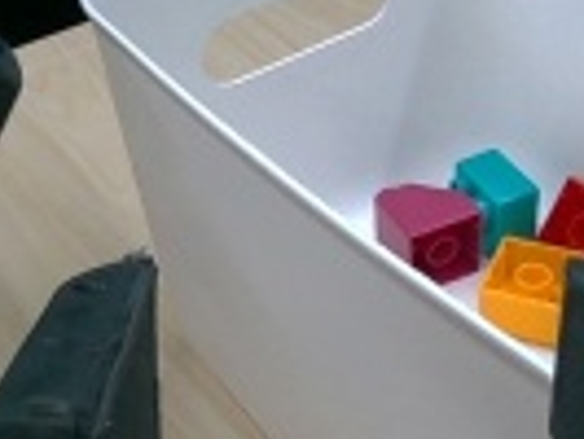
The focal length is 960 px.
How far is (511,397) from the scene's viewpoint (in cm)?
16.4

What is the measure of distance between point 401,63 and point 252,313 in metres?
0.16

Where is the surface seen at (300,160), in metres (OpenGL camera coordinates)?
(0.003, 0.023, -0.381)

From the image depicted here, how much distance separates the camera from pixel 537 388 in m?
0.15

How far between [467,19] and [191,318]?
6.47 inches

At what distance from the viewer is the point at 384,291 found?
0.18m

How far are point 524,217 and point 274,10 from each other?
0.880ft

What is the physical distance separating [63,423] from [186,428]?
27.7 cm

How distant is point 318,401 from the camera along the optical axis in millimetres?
253

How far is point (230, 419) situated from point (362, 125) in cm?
13.3

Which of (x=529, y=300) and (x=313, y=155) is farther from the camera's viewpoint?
(x=313, y=155)

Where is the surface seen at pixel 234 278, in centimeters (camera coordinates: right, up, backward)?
(-1.6, -1.7, -26.3)

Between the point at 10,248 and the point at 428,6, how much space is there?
8.24 inches

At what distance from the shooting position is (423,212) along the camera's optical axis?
1.174 feet

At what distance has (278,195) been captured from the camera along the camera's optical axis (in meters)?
0.20

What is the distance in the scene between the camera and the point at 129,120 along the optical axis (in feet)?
0.92

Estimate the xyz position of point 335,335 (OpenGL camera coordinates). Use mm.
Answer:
(10, -27, -218)

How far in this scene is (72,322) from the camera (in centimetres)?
8.5

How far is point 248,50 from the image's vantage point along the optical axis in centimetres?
54.8
